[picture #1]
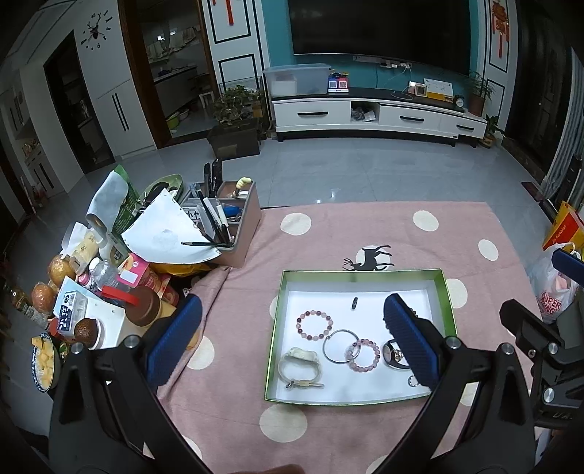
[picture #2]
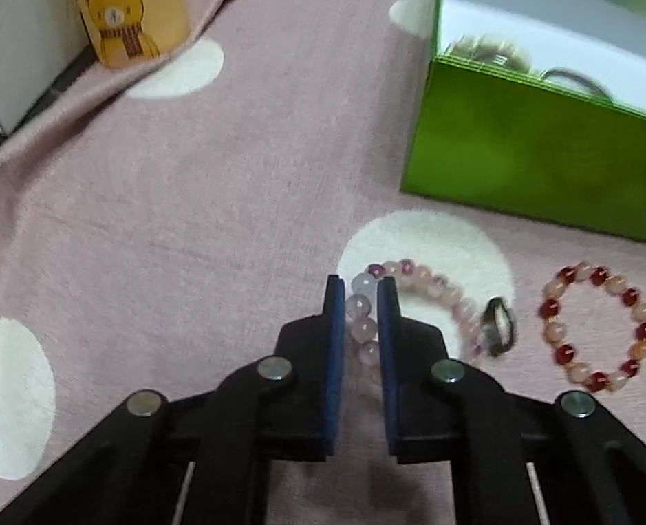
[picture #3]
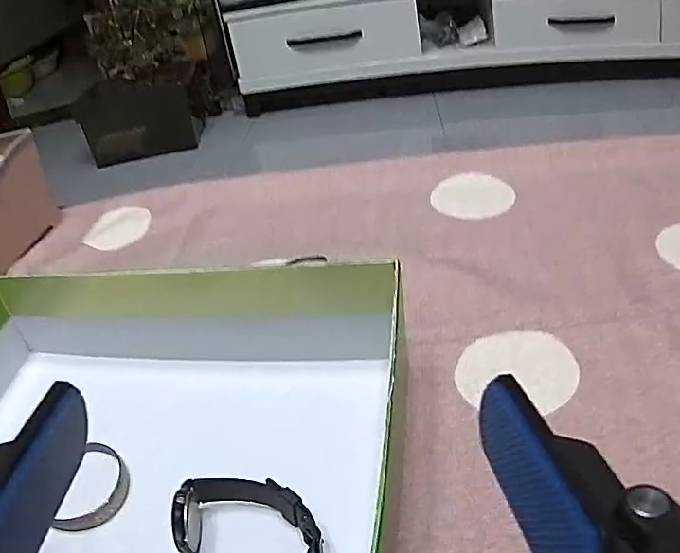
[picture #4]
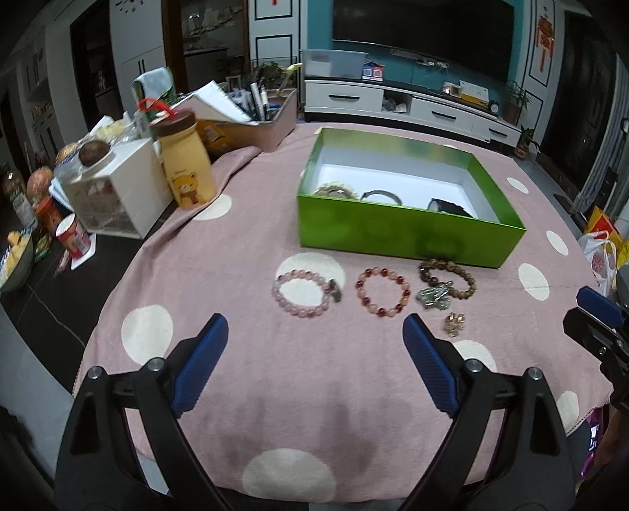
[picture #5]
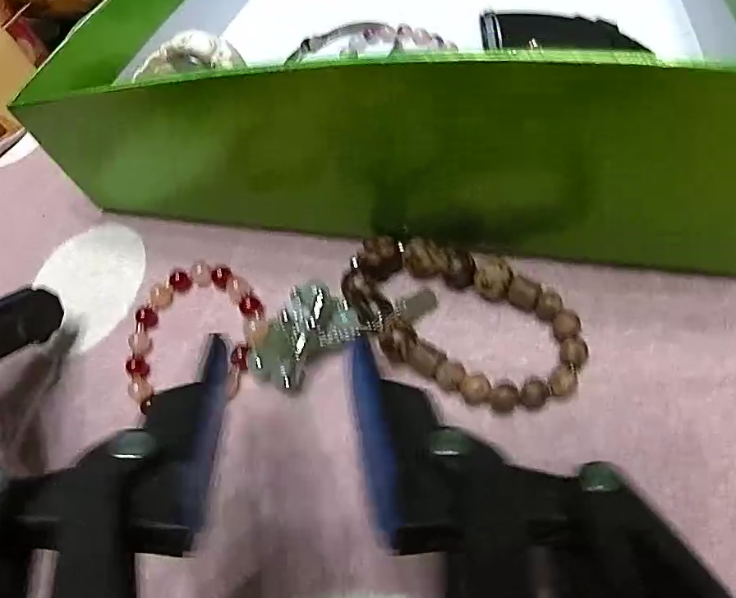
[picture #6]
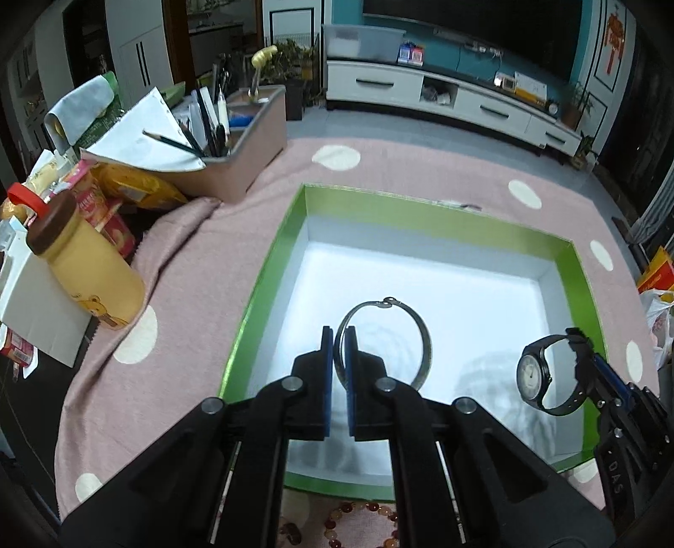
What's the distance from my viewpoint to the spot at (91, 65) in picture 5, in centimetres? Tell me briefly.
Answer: 19.3 centimeters from the camera.
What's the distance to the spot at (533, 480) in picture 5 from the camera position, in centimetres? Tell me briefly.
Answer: Looks like 7.6 centimeters.
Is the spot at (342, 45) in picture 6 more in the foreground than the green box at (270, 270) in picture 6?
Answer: No
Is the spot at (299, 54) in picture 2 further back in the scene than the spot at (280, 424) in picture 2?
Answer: Yes
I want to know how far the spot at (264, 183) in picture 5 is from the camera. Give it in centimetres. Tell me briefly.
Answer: About 15.5 centimeters.
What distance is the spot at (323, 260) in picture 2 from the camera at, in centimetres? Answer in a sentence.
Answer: I'd estimate 16.8 centimeters.
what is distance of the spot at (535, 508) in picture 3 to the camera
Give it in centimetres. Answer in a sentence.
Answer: That's 9.4 centimeters.
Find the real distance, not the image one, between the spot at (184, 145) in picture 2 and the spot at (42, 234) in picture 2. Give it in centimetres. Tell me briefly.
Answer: Best guess: 8.4 centimeters.
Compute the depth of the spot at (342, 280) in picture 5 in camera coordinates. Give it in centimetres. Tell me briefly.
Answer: Approximately 15.9 centimeters.
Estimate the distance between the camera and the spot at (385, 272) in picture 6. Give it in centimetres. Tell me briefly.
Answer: Looks like 24.1 centimeters.
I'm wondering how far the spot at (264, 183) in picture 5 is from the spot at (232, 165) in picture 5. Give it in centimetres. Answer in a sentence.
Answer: I get 1.2 centimeters.
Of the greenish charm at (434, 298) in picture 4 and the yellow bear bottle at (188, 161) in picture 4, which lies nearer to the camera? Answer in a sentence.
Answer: The closer one is the greenish charm.
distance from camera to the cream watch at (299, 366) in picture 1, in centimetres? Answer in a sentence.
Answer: It's roughly 30.8 centimeters from the lens.
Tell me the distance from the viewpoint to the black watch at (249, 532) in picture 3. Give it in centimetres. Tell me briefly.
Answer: 26.1 centimeters.
